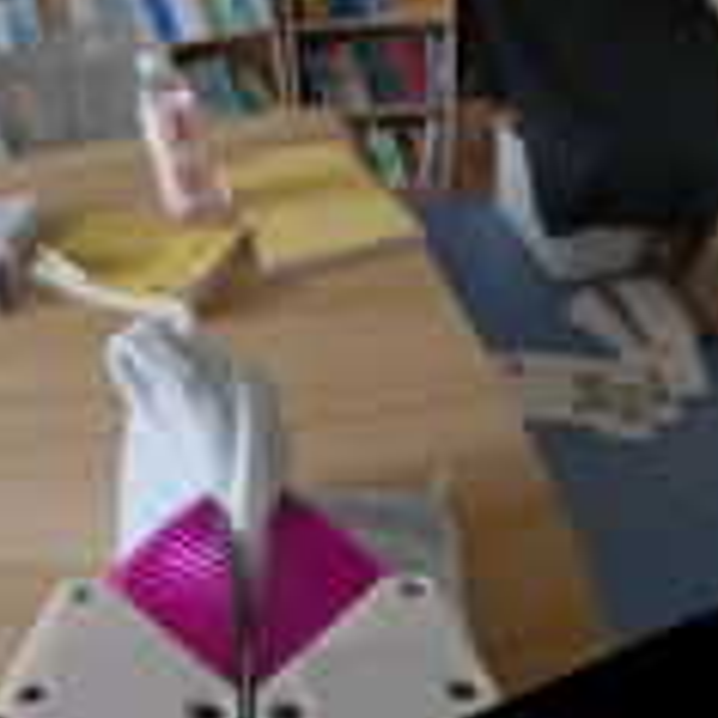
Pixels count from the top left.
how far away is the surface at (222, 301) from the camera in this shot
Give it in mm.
502 mm
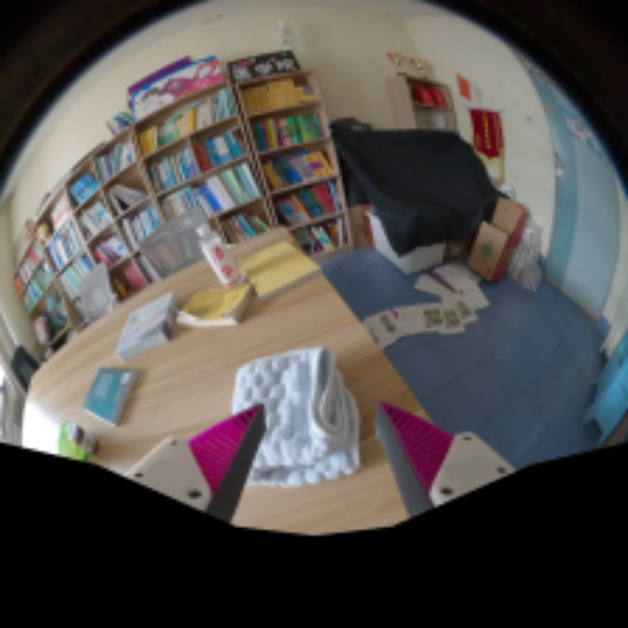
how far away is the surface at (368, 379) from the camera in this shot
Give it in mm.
391 mm
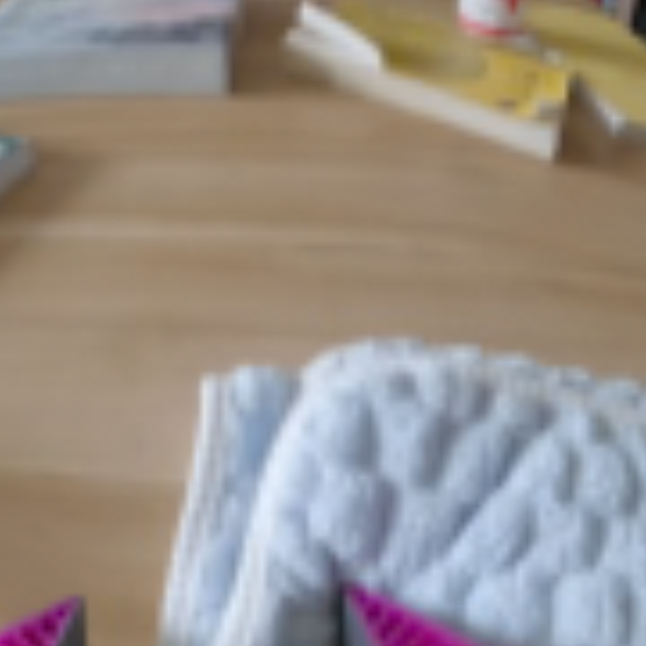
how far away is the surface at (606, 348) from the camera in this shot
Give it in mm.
287 mm
